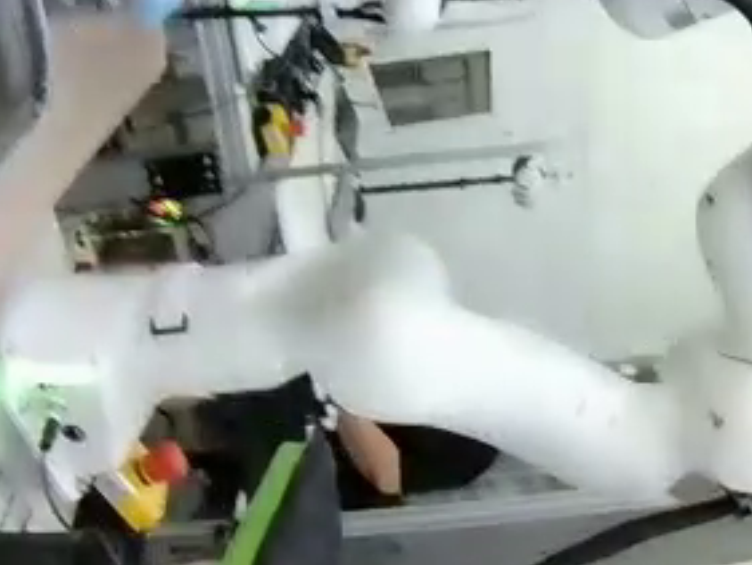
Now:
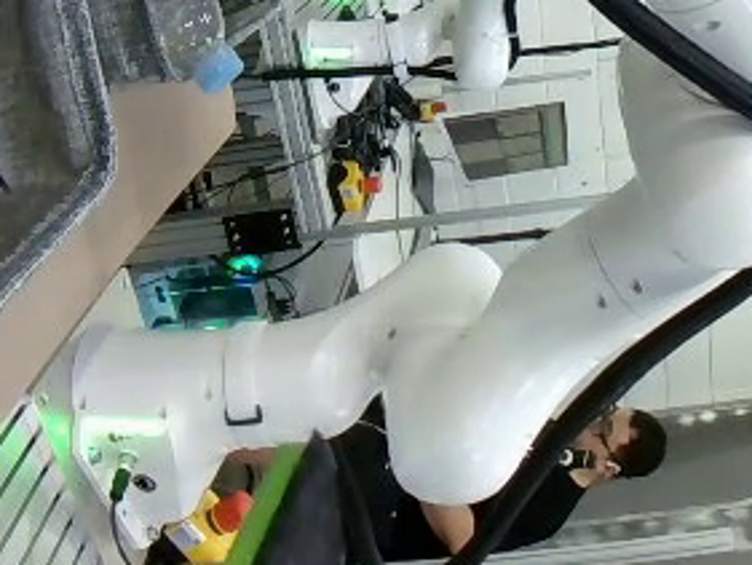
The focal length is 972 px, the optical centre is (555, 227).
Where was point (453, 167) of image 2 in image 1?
[377, 112]
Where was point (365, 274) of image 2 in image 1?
[289, 223]
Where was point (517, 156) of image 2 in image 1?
[441, 102]
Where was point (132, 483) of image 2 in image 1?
[61, 433]
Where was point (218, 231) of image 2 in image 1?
[139, 174]
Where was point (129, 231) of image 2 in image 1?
[64, 170]
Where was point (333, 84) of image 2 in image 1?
[259, 25]
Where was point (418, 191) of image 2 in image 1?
[341, 136]
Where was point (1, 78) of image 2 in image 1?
out of view
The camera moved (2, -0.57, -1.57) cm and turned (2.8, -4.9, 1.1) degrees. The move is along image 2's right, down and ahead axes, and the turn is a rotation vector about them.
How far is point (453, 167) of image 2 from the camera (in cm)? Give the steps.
Same point in image 1: (377, 112)
Lens distortion: small
Without the rotation = (377, 112) rotated by (-2.8, 4.9, -1.1) degrees = (461, 164)
Disparity in x = 461 - 453 = 8 px, too small to triangulate
Depth by eye ≈ 308.4 cm
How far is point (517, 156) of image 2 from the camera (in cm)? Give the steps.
Same point in image 1: (441, 102)
Lens distortion: small
Without the rotation = (441, 102) rotated by (-2.8, 4.9, -1.1) degrees = (523, 152)
Disparity in x = 523 - 517 = 6 px, too small to triangulate
Depth by eye ≈ 290.7 cm
